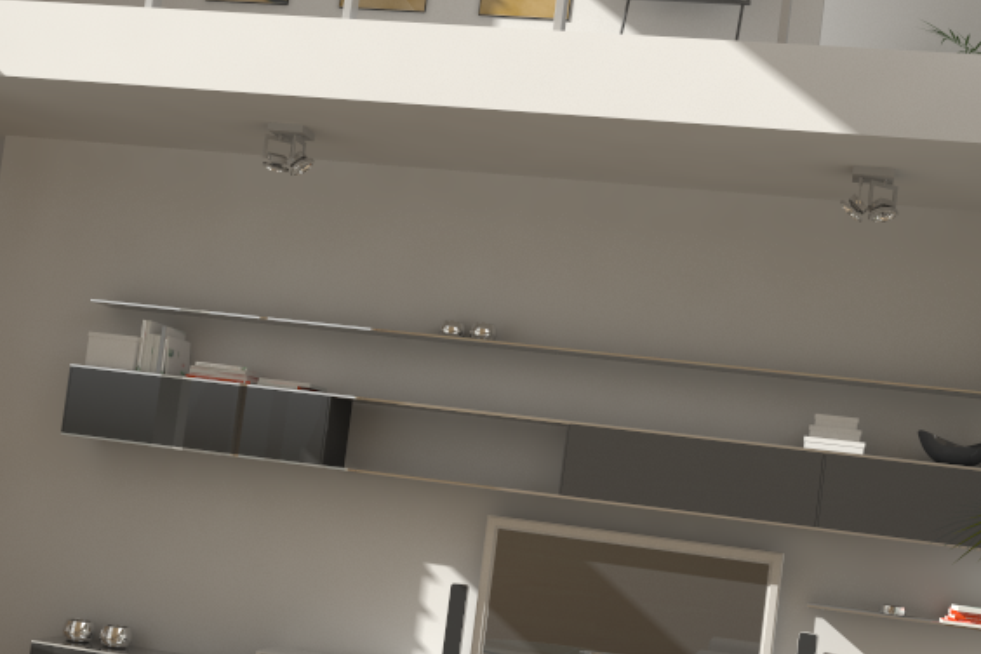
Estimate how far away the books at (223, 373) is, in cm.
667.6
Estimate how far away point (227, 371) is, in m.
6.67
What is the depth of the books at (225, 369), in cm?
668.5
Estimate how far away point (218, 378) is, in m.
6.67
